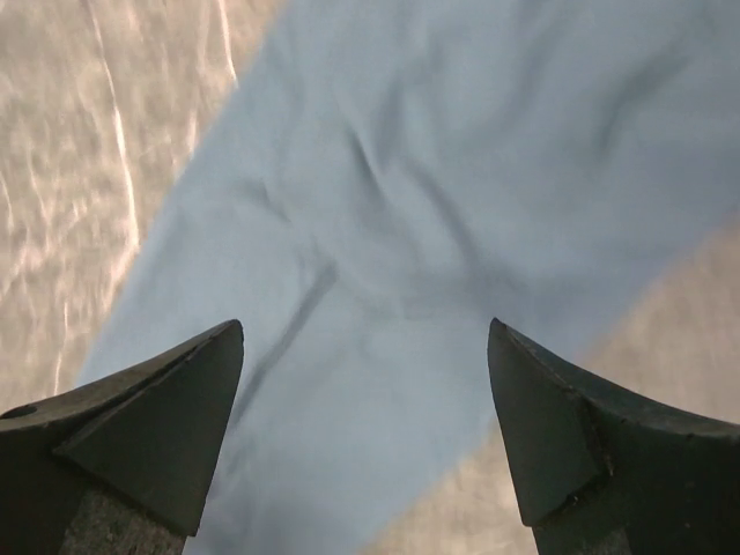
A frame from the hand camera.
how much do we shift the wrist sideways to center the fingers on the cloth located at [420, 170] I'd say 2.8 cm to the right.
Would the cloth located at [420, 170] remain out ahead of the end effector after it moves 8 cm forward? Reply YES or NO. YES
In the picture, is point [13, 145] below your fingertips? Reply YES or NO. NO.
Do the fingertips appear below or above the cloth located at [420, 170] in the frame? In the frame, the fingertips are below the cloth located at [420, 170].
